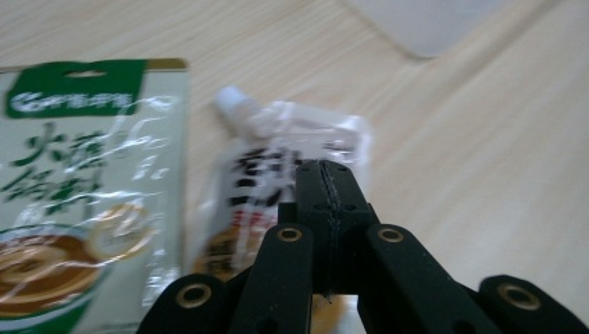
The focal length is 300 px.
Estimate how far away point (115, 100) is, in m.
0.189
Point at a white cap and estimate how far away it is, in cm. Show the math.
Location: (232, 96)
Edge pixels: (219, 108), (241, 90)
Span in the image = sqrt((241 - 219)**2 + (108 - 90)**2) = 28 px
Real span ~ 1.8 cm
Depth = focal length * real span / span in the image = 300 * 1.8 / 28 = 19.3 cm
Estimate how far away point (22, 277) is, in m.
0.139
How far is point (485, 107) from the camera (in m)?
0.211
